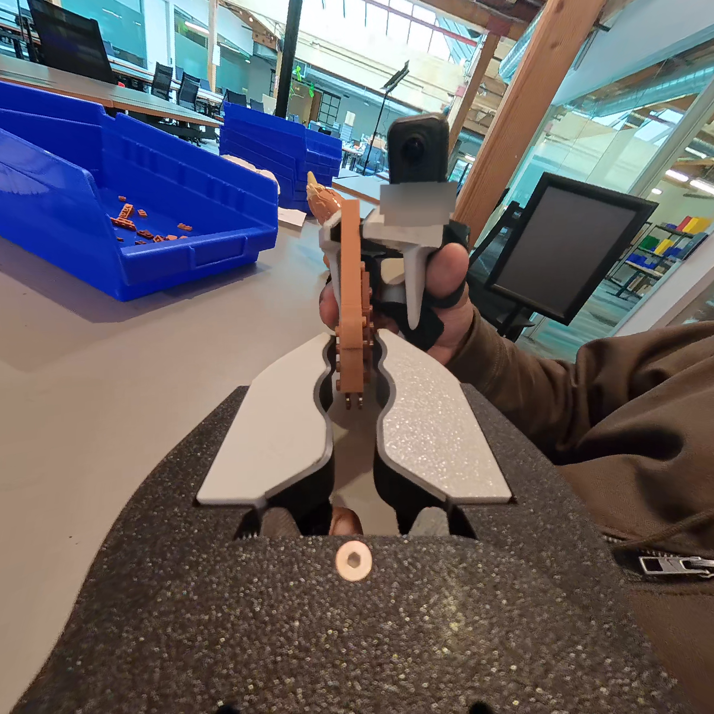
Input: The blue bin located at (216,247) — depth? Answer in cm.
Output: 30.2 centimetres
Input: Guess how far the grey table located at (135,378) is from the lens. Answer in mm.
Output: 203 millimetres
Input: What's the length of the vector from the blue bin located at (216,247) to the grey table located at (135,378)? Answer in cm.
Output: 16.0 centimetres
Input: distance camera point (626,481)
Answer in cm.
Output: 22.9 centimetres
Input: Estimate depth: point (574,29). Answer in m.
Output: 1.181 metres
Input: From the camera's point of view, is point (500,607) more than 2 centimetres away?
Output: yes
